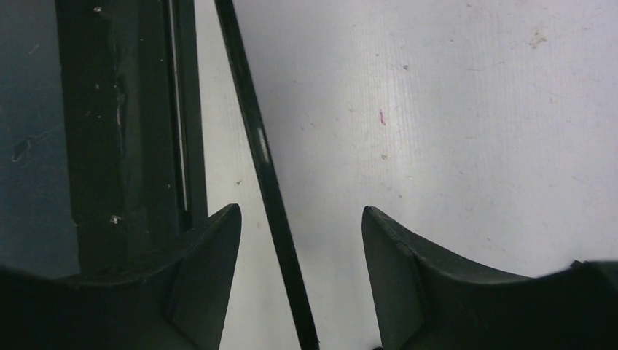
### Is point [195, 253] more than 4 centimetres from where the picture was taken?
Yes

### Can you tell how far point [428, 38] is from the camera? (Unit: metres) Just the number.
0.319

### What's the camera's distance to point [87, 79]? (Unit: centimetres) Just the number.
36.5

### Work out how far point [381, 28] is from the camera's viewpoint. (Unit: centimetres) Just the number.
32.5

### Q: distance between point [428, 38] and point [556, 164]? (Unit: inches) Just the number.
6.9

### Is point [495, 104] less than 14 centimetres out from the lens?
No

